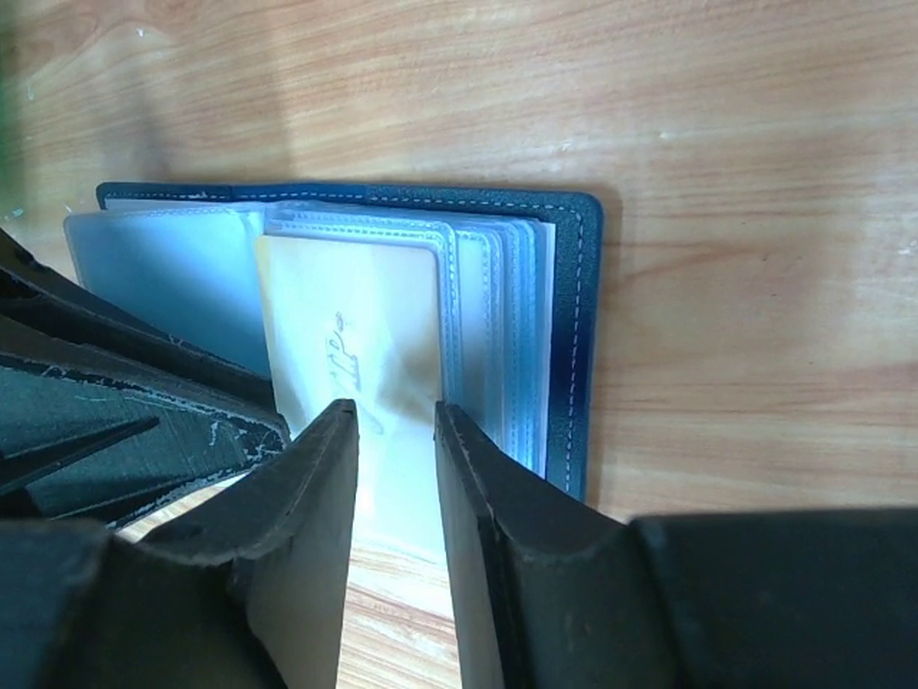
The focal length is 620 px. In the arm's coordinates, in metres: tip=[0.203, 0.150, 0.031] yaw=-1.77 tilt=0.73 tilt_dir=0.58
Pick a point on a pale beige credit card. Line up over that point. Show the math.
Pale beige credit card: pixel (349, 293)
Where the gripper would land: (396, 403)
Error right in the image ≈ -0.011 m
Error up in the image ≈ 0.027 m
Image right, in the arm's axes = (cos(yaw), sin(yaw)) = (cos(-1.77), sin(-1.77)) = (-0.198, -0.980)
Image up, in the arm's axes = (-sin(yaw), cos(yaw)) = (0.980, -0.198)
Move = error right × image right + error up × image up = -0.011 × (-0.198, -0.980) + 0.027 × (0.980, -0.198) = (0.029, 0.005) m
Target = tip + move = (0.203, 0.150) + (0.029, 0.005) = (0.232, 0.155) m
Length of the move = √(0.029² + 0.005²) = 0.029 m
Already lined up (within 0.02 m)? 0.029 ≥ 0.02, so no
